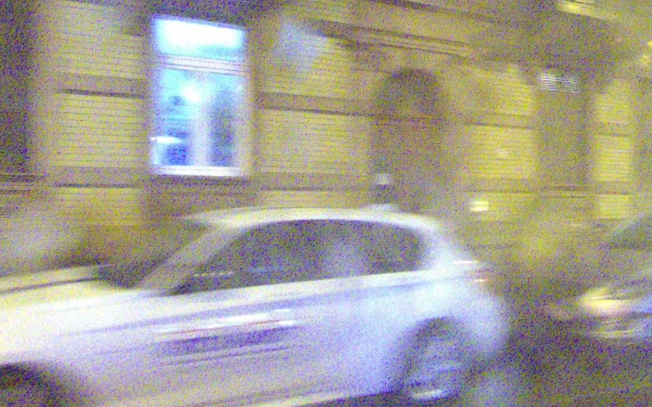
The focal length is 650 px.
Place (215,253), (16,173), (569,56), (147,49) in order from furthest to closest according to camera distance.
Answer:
(569,56) → (147,49) → (16,173) → (215,253)

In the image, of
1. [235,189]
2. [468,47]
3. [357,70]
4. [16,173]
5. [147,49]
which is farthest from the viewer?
[468,47]

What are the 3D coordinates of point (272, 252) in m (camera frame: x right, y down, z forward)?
(-0.41, 0.37, 5.23)

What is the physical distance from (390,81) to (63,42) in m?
4.64

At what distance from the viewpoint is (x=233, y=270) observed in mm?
4198

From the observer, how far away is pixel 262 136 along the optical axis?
905cm

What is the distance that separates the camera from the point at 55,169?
795 centimetres

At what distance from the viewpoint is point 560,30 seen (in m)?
10.2

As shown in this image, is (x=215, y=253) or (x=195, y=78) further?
(x=195, y=78)

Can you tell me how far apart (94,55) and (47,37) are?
0.52m

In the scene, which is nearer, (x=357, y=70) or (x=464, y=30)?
(x=357, y=70)

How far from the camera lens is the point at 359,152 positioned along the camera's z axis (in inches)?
379

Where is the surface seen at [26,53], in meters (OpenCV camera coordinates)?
(-3.47, -1.70, 8.00)

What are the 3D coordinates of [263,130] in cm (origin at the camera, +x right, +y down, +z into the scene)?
(-84, -97, 905)

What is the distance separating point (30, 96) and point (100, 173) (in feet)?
3.73

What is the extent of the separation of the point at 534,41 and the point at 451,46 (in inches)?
63.7

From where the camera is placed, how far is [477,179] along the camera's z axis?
10.5 metres

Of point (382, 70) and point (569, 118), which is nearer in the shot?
point (382, 70)

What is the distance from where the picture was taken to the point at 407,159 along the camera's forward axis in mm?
10416

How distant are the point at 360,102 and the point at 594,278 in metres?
4.66

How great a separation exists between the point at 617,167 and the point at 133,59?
8819 mm

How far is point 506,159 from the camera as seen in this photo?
1083 cm

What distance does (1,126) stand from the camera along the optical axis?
7903 mm
